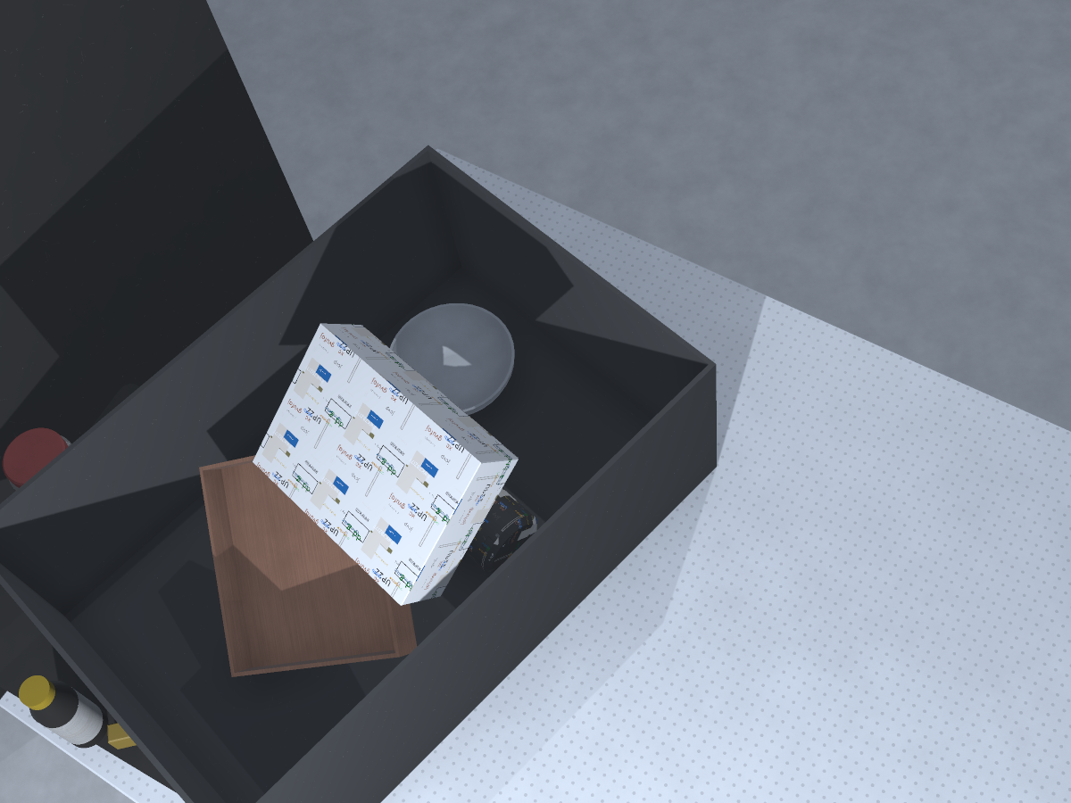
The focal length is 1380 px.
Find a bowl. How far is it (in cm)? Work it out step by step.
Location: (459, 352)
Endpoints: (420, 313), (505, 385)
Span in pixels = sqrt((505 - 420)^2 + (385 - 313)^2) = 111 px
Real span: about 13.0 cm
Depth = focal length * real span / span in pixels = 1380 * 13.0 / 111 = 161.6 cm
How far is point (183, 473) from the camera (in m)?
1.475
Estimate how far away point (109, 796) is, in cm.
213.5
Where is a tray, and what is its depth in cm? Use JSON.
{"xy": [291, 583], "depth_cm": 139.2}
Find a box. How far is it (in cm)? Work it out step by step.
Location: (383, 461)
Endpoints: (289, 387), (470, 541)
Span in pixels = sqrt((470 - 289)^2 + (541 - 387)^2) = 238 px
Real span: about 22.5 cm
Depth = focal length * real span / span in pixels = 1380 * 22.5 / 238 = 130.5 cm
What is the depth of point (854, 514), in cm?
142.9
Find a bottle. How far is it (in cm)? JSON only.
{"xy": [64, 711], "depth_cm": 132.9}
